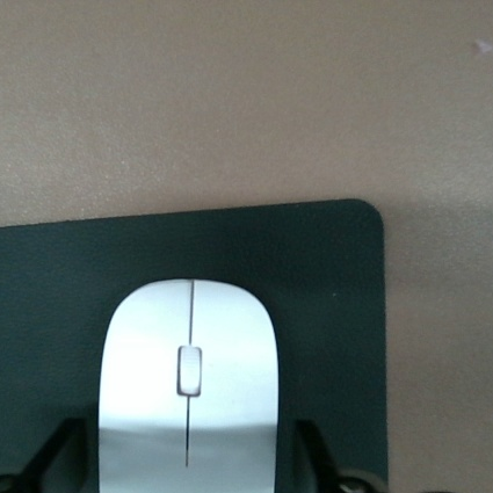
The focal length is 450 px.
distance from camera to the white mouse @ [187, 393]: 14 cm
